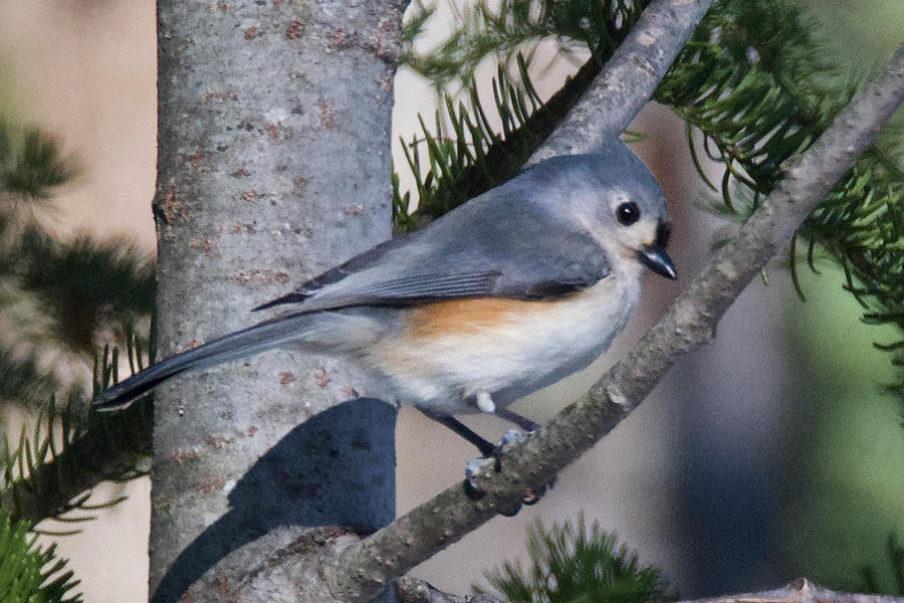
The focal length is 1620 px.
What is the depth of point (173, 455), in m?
0.35
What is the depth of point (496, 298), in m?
0.39
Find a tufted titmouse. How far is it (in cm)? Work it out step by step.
Position in the image: (474, 292)
Edges: (104, 409), (667, 228)
Apparent size = √((667 − 104)² + (409 − 228)²) = 591 px
Physical size ≈ 14.2 cm
Distance = focal length × physical size / apparent size = 1620 × 14.2 / 591 = 38.9 cm
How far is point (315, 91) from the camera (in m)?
0.37
